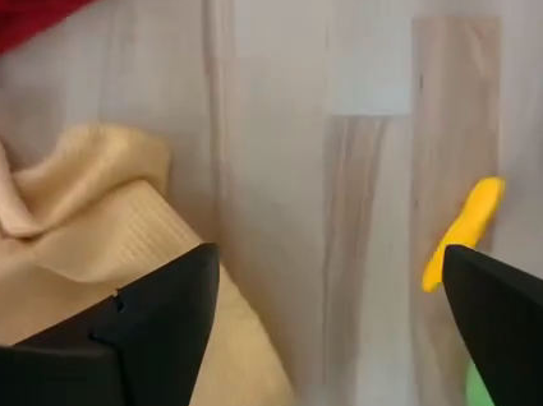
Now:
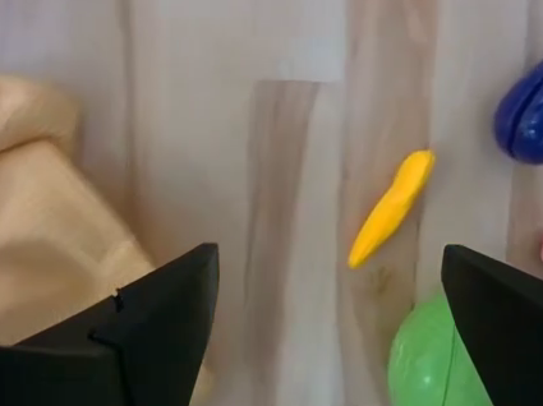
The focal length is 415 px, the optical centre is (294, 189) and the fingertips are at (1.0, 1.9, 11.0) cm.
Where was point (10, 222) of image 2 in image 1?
[117, 254]
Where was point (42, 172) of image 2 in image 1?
[141, 209]
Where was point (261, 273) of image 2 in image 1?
[337, 298]
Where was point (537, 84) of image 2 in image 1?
out of view
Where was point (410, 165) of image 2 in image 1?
[480, 192]
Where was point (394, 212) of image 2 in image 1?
[465, 238]
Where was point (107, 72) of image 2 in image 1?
[194, 116]
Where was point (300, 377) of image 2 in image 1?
[377, 395]
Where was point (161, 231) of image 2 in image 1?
[246, 262]
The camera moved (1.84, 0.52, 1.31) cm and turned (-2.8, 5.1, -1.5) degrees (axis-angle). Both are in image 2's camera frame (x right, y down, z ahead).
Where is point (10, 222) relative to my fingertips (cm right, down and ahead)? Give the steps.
In image 1: (117, 254)
Lens distortion: small
Without the rotation = (117, 254) rotated by (2.8, -5.1, 1.5) degrees = (71, 230)
Shift in x = 71 - 10 = 61 px
Pixels from centre = 71 - 294 = -223 px
Depth = (focal length × move right - pixels from centre × move ahead) / shift = (415 × 1.84 - (-223) × 1.31) / 61 = (763.6 - (-292.13)) / 61 = 1055.73 / 61 = 17.3 cm
Right of the camera ≈ -12.0 cm
Down from the camera ≈ 1.4 cm
From the fingertips = (right, down, depth) - fingertips = (-12.0, 1.4, 17.3) - (1.0, 1.9, 11.0) = (-13.0, -0.5, 6.3) cm
If I closed now, would that point be between the fingertips? no
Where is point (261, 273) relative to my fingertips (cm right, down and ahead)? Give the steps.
In image 1: (337, 298)
Lens distortion: small
Without the rotation = (337, 298) rotated by (2.8, -5.1, 1.5) degrees = (297, 277)
Shift in x = 297 - 261 = 36 px
Pixels from centre = 297 - 294 = 3 px
Depth = (focal length × move right - pixels from centre × move ahead) / shift = (415 × 1.84 - 3 × 1.31) / 36 = (763.6 - 3.93) / 36 = 759.67 / 36 = 21.1 cm
Right of the camera = (x - centre x) × depth / focal length = (261 - 294) × 21.1 / 415 = -1.7 cm
Down from the camera = (y - centre y) × depth / focal length = (273 - 189) × 21.1 / 415 = 4.3 cm
From the fingertips = (right, down, depth) - fingertips = (-1.7, 4.3, 21.1) - (1.0, 1.9, 11.0) = (-2.7, 2.4, 10.1) cm
If I closed now, would that point be between the fingertips? no
